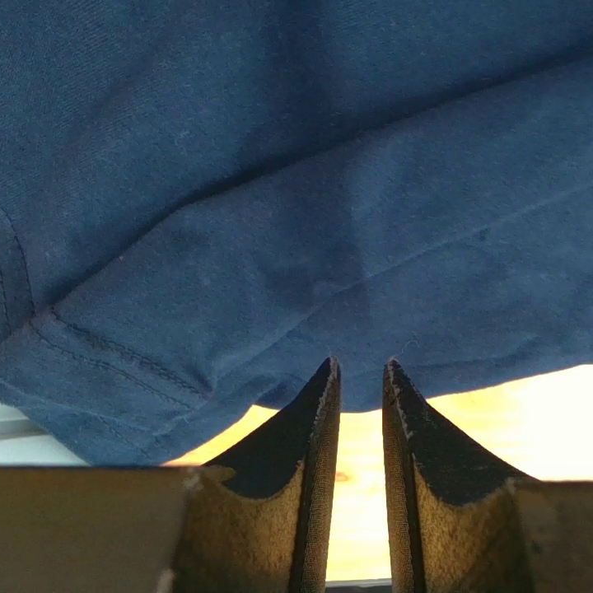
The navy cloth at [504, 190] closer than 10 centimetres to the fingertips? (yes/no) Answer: yes
